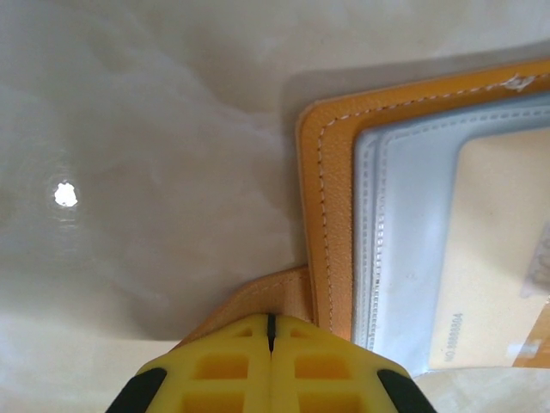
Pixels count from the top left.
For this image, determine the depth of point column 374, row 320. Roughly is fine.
~9 cm

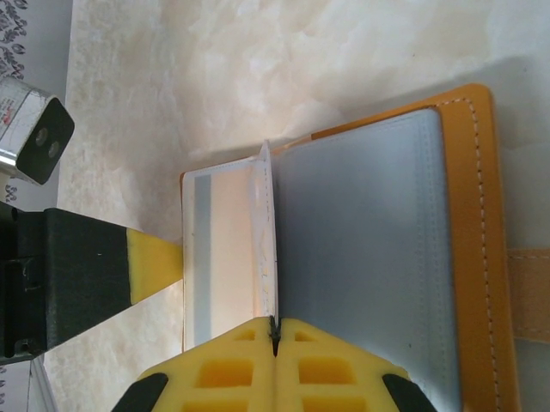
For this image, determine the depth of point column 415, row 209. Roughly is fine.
~9 cm

